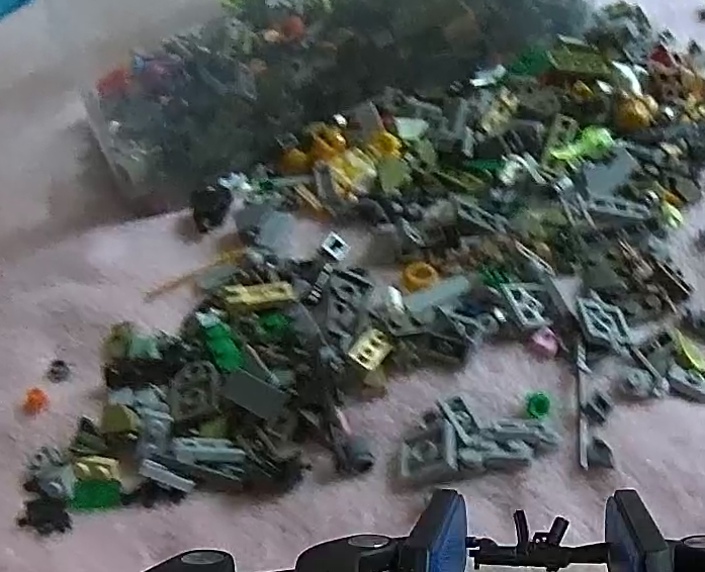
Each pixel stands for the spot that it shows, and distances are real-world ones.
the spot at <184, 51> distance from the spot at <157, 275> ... 9 centimetres
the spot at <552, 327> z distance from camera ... 24 centimetres
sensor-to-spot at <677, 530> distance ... 18 centimetres
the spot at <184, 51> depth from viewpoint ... 28 centimetres
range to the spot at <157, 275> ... 29 centimetres
